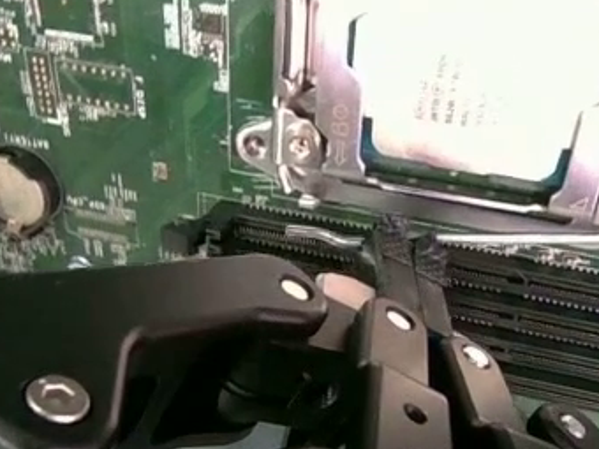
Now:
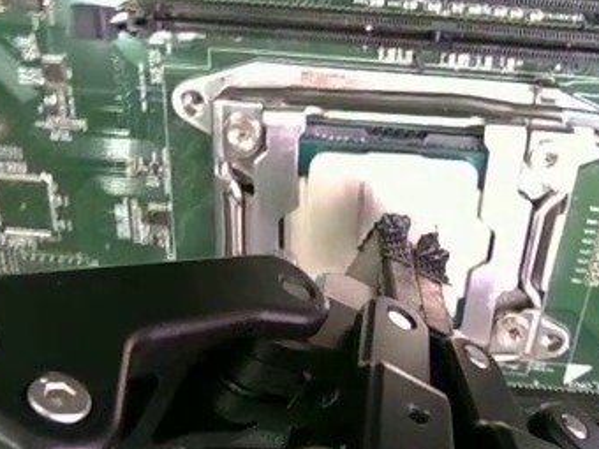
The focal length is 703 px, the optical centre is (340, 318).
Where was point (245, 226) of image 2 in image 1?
[309, 32]
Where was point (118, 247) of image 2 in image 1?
[166, 59]
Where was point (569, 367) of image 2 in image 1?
out of view
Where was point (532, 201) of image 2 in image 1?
out of view
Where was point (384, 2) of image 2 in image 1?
out of view
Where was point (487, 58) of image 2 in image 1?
out of view
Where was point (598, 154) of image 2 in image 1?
out of view
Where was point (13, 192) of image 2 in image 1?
out of view
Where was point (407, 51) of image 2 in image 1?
out of view
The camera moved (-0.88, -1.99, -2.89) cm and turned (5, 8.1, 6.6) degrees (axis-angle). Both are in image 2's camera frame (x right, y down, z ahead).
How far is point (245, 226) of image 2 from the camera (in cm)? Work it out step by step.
Match in image 1: (309, 32)
Lens distortion: small
Corrected for the turn = (309, 32) rotated by (-5, -8.1, -6.6) degrees = (182, 107)
Disparity in y = 107 − 226 = -119 px
Pixels from centre = 107 − 318 = -211 px
Depth = (focal length × move down − pixels from centre × move ahead) ÷ disparity = (703 × (-1.99) − (-211) × (-2.89)) ÷ (-119) = (-1398.97 − 609.79) ÷ (-119) = -2008.76 ÷ (-119) = 16.9 cm
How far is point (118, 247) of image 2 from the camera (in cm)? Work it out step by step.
Match in image 1: (166, 59)
Lens distortion: small
Corrected for the turn = (166, 59) rotated by (-5, -8.1, -6.6) degrees = (36, 144)
Disparity in y = 144 − 247 = -103 px
Pixels from centre = 144 − 318 = -174 px
Depth = (focal length × move down − pixels from centre × move ahead) ÷ disparity = (703 × (-1.99) − (-174) × (-2.89)) ÷ (-103) = (-1398.97 − 502.86) ÷ (-103) = -1901.83 ÷ (-103) = 18.5 cm
